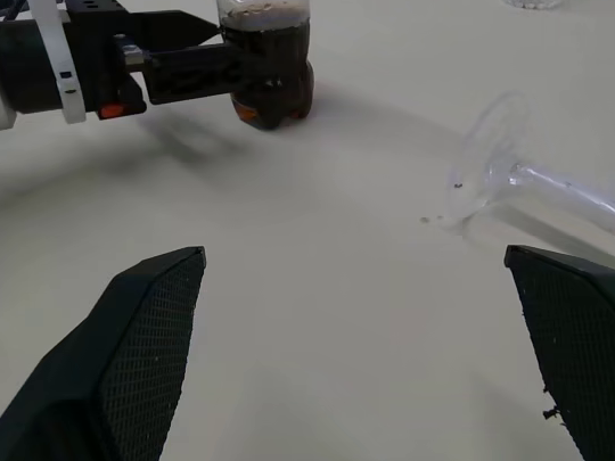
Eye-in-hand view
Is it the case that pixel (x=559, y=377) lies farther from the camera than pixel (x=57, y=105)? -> No
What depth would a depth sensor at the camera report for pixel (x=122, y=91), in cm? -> 26.4 cm, roughly.
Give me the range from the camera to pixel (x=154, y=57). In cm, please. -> About 24.2 cm.
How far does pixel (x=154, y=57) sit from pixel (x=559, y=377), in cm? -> 24.0 cm or so.
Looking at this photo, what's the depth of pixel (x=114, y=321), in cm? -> Around 6.7 cm.
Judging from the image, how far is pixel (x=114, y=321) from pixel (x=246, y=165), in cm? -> Approximately 22.8 cm.
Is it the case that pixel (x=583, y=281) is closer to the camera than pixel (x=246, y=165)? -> Yes
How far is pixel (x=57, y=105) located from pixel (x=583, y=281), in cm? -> Approximately 27.6 cm.
